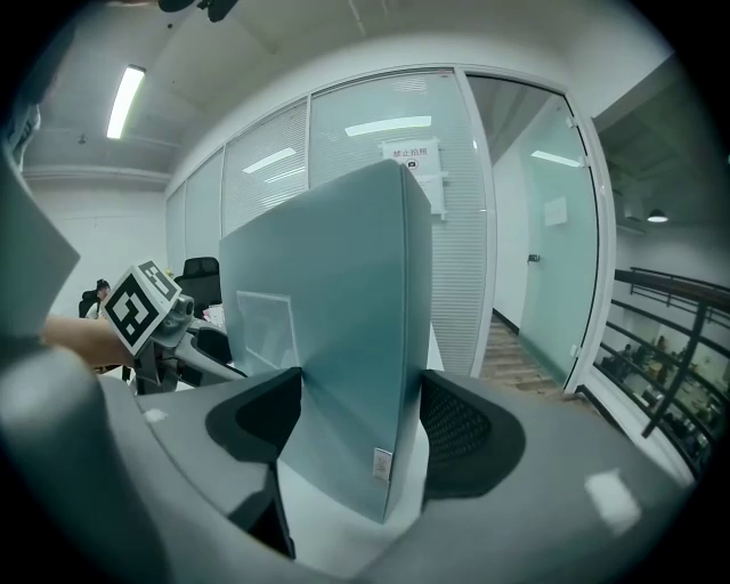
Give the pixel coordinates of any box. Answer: <337, 341>
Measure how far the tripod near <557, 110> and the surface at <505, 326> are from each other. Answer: The camera can't see the tripod from here.
